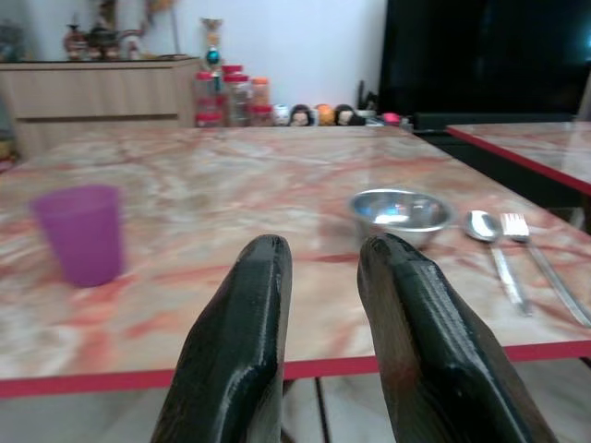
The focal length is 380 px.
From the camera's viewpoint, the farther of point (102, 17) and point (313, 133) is point (102, 17).
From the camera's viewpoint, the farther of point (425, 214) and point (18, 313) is point (425, 214).
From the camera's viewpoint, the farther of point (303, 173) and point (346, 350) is point (303, 173).
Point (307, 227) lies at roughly 18.5 inches from the camera.
